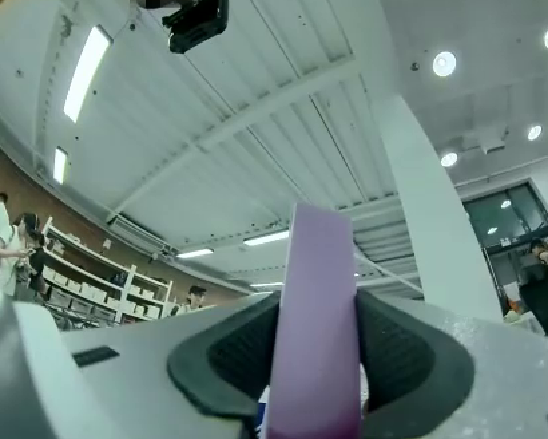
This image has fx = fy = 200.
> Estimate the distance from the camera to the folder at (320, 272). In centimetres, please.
10 cm.
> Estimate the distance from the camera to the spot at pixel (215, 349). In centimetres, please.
6 cm.
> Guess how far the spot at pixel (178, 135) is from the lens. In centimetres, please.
221 cm.
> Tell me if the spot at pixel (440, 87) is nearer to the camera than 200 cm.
No.
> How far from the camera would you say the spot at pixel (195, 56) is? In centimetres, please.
140 cm.
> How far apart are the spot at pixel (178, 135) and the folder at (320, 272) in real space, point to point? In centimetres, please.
260 cm.
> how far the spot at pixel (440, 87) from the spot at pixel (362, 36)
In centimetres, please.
433 cm.
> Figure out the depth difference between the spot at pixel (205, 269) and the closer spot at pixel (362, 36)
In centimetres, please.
511 cm.
